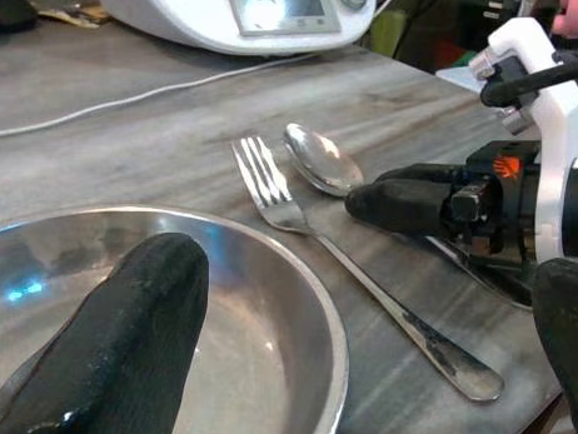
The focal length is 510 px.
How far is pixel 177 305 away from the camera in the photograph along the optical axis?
0.278ft

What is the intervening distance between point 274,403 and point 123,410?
12.3cm

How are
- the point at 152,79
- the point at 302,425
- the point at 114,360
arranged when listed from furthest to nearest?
the point at 152,79, the point at 302,425, the point at 114,360

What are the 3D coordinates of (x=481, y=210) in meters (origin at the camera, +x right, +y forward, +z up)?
(0.086, 0.218, 0.003)

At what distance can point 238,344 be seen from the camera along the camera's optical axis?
0.20 metres

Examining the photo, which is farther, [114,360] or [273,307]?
[273,307]

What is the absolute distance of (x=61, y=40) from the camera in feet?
1.78

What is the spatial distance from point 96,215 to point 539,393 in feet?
0.66

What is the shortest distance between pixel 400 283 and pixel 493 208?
58mm

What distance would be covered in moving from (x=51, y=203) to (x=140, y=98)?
16.4 centimetres

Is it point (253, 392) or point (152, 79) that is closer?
point (253, 392)

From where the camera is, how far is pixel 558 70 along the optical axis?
18.3 cm

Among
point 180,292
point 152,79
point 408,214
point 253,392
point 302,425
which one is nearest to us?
point 180,292

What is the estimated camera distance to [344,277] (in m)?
0.25

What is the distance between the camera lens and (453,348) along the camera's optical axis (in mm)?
210

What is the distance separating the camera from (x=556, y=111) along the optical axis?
205 millimetres

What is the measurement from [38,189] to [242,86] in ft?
0.75

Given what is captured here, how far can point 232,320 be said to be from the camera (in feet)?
0.68

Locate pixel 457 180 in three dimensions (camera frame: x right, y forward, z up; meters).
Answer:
(0.083, 0.243, 0.018)

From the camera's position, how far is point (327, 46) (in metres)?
0.55

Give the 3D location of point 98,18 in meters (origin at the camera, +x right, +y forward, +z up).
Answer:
(-0.224, 0.622, 0.235)

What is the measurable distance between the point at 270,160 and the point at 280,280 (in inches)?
5.11

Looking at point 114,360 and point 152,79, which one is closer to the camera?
point 114,360
